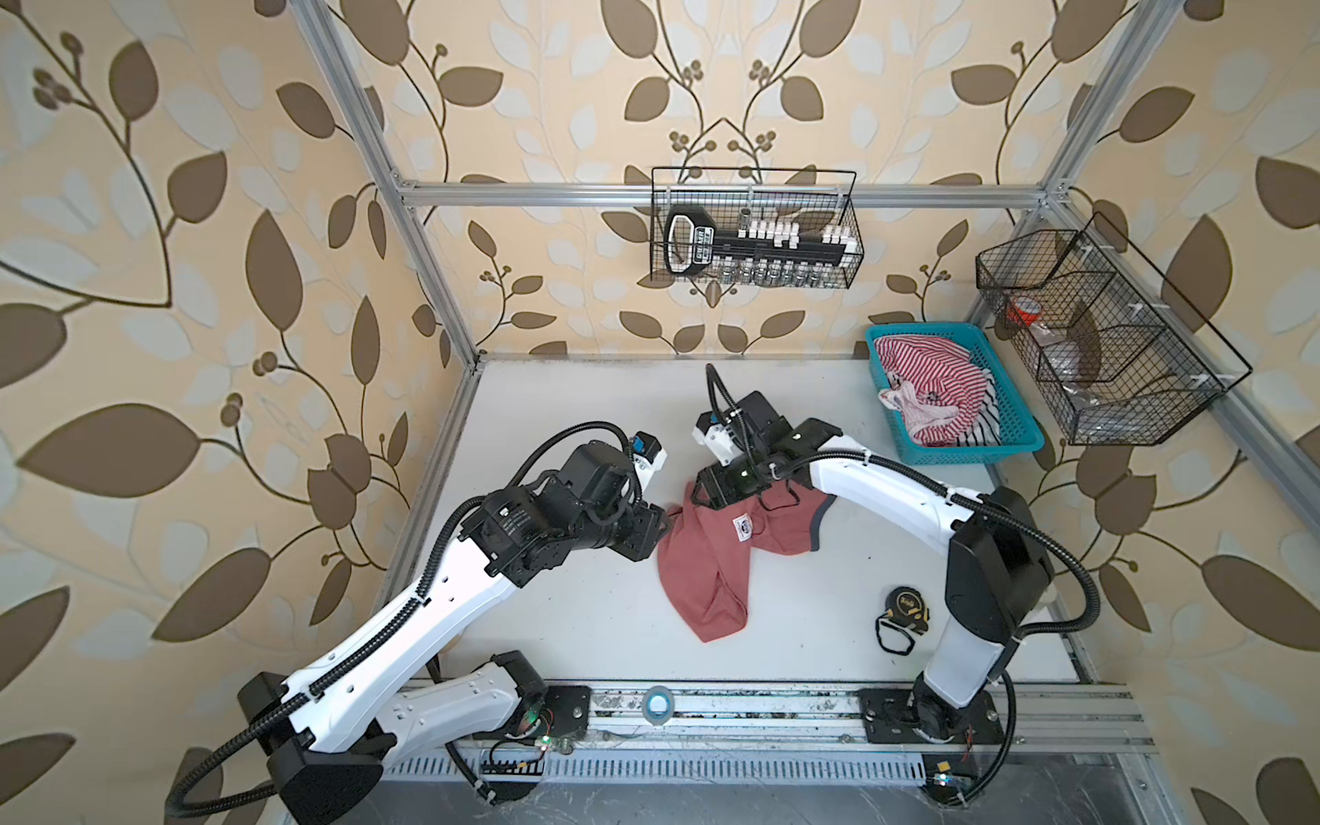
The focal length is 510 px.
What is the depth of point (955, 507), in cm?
49.6
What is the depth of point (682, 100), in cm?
82.4
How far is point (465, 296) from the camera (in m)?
1.13
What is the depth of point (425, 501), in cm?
104.0
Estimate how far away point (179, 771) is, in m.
0.56
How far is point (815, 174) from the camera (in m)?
0.92
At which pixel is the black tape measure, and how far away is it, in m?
(890, 621), 0.835 m
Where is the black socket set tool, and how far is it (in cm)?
(755, 252), 86.3 cm
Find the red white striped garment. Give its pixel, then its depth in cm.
(943, 374), 106.5 cm
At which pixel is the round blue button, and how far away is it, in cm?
(658, 704), 76.5 cm
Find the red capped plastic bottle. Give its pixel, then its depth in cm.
(1073, 362), 80.3 cm
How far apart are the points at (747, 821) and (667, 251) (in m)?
0.85
